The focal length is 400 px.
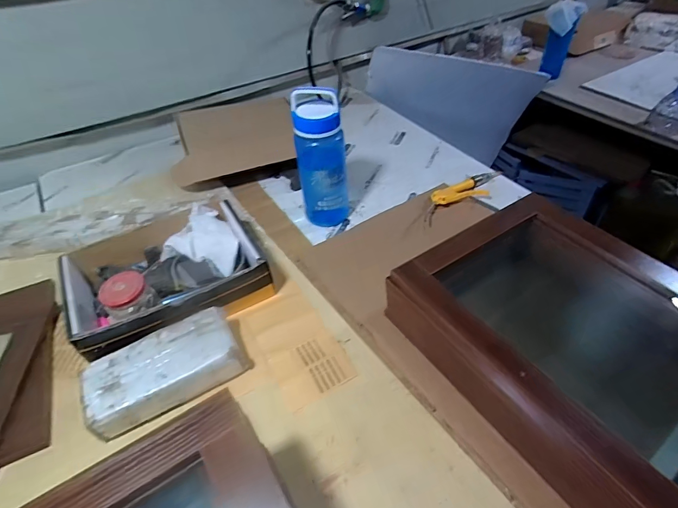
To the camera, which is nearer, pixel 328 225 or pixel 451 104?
pixel 328 225

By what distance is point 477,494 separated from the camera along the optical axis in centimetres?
48.2

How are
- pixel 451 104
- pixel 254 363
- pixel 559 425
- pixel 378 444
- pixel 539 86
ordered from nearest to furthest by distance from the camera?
pixel 559 425, pixel 378 444, pixel 254 363, pixel 539 86, pixel 451 104

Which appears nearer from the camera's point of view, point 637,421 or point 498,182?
point 637,421

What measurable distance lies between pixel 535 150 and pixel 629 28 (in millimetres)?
670

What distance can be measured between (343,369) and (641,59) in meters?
1.855

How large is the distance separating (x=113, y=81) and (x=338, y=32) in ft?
2.291

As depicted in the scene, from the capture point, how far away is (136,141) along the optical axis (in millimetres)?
1218

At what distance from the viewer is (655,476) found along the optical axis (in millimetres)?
385

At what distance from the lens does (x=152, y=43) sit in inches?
45.63

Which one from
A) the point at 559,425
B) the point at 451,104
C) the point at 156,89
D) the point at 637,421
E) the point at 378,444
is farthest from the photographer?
the point at 451,104

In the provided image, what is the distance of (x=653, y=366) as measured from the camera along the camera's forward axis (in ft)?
2.128

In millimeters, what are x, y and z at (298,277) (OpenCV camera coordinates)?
(-77, 44, 783)

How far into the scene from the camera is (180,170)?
41.45 inches

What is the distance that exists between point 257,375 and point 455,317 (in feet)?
1.018

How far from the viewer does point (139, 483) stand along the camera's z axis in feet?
1.195

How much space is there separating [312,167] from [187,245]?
285 mm

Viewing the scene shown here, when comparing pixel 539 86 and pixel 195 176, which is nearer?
pixel 195 176

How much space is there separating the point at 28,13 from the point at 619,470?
1388mm

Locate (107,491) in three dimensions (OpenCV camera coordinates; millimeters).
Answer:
(-200, 206, 362)

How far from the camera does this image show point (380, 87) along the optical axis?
4.754ft

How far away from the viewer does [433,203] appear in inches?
36.97

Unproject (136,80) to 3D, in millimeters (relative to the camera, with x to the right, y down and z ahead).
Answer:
(-572, -493, 1176)
